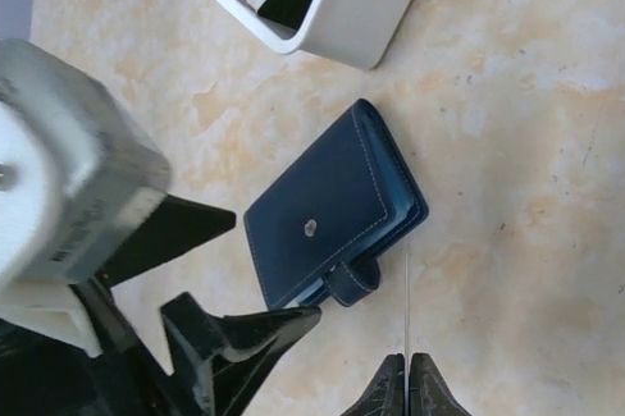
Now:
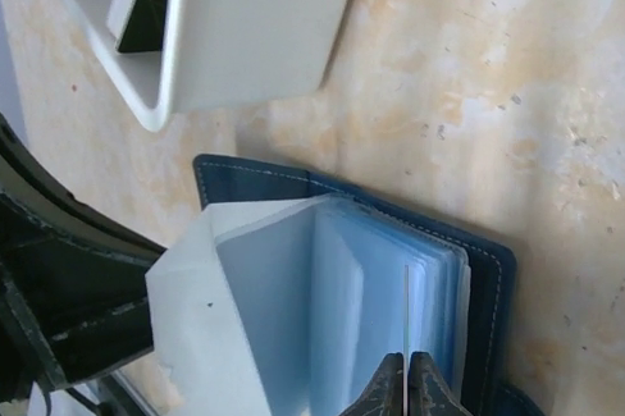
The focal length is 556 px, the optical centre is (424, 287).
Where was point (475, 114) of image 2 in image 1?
[495, 64]
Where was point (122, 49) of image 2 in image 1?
[259, 13]
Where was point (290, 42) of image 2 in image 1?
[373, 22]
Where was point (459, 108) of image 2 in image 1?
[483, 63]
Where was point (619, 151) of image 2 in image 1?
[586, 69]
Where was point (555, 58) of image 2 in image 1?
[547, 25]
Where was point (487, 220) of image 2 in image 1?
[500, 129]
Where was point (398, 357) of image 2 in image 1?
on the gripper
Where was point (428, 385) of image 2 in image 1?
on the gripper
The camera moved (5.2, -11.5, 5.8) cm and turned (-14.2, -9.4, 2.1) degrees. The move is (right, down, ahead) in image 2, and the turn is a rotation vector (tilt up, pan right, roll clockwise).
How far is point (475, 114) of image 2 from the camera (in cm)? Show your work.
In image 1: (495, 64)
Lens distortion: small
Without the rotation = (495, 64) rotated by (14.2, 9.4, -2.1) degrees = (597, -136)
Parallax in y = -136 − 114 = -250 px
Pixels from centre = -136 − 287 = -423 px
Depth = (focal length × move down − pixels from centre × move ahead) ÷ parallax = (556 × (-11.5) − (-423) × 5.8) ÷ (-250) = (-6394 − (-2453.4)) ÷ (-250) = -3940.6 ÷ (-250) = 15.8 cm
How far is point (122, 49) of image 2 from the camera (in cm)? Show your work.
In image 1: (259, 13)
Lens distortion: small
Without the rotation = (259, 13) rotated by (14.2, 9.4, -2.1) degrees = (322, -164)
Parallax in y = -164 − 49 = -213 px
Pixels from centre = -164 − 287 = -451 px
Depth = (focal length × move down − pixels from centre × move ahead) ÷ parallax = (556 × (-11.5) − (-451) × 5.8) ÷ (-213) = (-6394 − (-2615.8)) ÷ (-213) = -3778.2 ÷ (-213) = 17.7 cm
